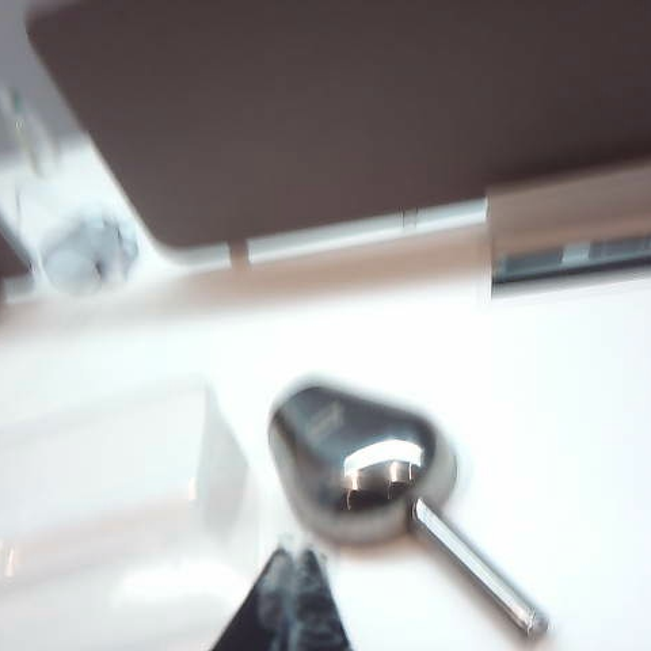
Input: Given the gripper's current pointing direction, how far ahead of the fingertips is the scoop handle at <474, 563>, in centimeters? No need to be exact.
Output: Approx. 18 centimeters.
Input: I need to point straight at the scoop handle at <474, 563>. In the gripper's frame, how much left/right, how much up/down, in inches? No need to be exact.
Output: 3 inches to the right, 9 inches down.
